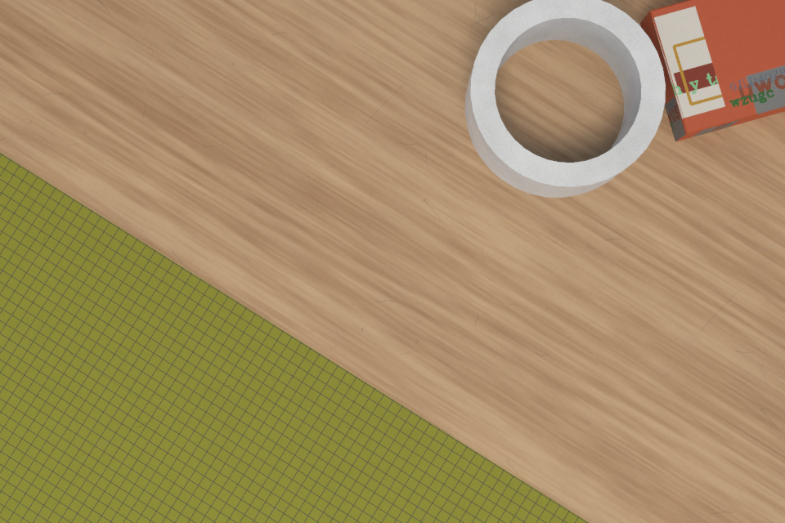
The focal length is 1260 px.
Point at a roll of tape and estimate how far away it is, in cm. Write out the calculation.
Location: (600, 38)
Edge pixels: (465, 98), (665, 98)
Apparent size = 665 - 465 = 200 px
Real size ≈ 10.3 cm
Distance = focal length * real size / apparent size = 1260 * 10.3 / 200 = 64.9 cm
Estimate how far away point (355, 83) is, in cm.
70.0
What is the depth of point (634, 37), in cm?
65.4
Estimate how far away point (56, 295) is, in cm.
138.7
